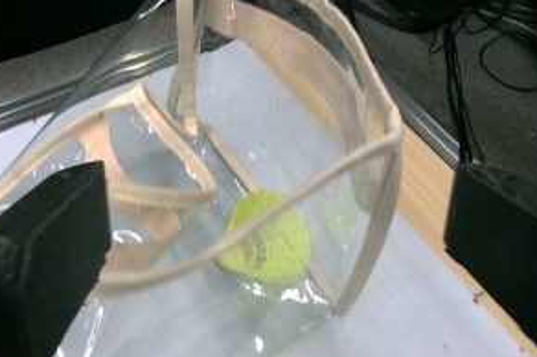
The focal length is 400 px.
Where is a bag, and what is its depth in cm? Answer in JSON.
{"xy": [228, 107], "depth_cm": 41.8}
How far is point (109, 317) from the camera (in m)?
0.302
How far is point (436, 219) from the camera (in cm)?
38.1
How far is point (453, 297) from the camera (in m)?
0.324
